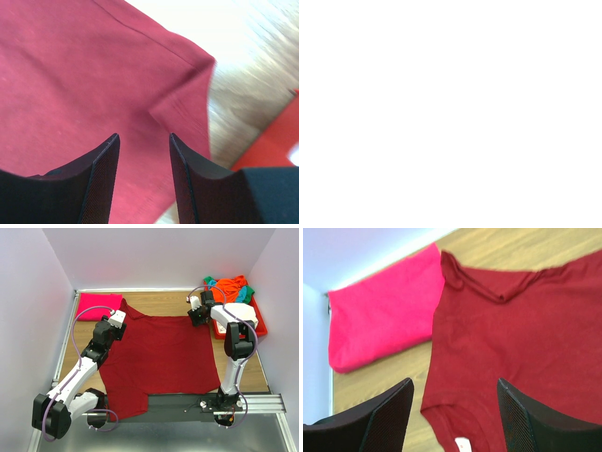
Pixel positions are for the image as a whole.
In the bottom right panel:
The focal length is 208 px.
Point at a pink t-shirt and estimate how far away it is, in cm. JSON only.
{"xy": [382, 318], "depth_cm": 41.6}
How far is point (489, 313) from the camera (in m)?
0.37
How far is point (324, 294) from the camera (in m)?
0.58
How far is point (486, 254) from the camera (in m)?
0.42
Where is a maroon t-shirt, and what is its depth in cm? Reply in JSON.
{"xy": [546, 344], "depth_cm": 32.3}
